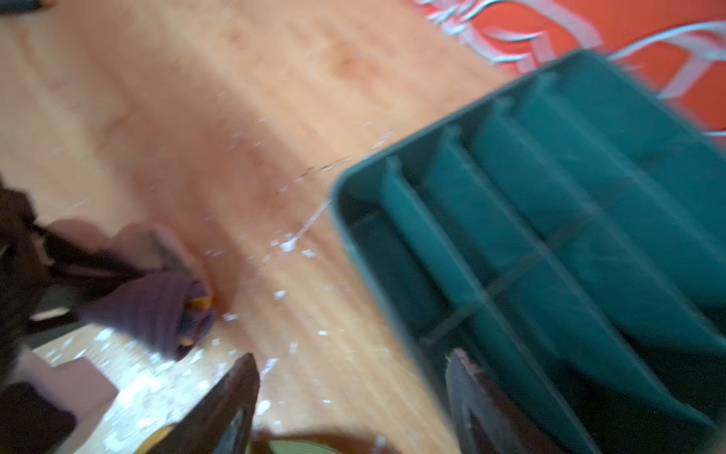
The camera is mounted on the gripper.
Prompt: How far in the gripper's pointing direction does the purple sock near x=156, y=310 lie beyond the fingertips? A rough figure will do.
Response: Roughly 7 centimetres ahead of the tips.

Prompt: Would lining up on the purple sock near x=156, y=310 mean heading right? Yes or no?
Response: no

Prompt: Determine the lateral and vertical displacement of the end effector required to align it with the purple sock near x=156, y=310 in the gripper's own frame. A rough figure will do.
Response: Shift 13 centimetres to the left and 4 centimetres down.

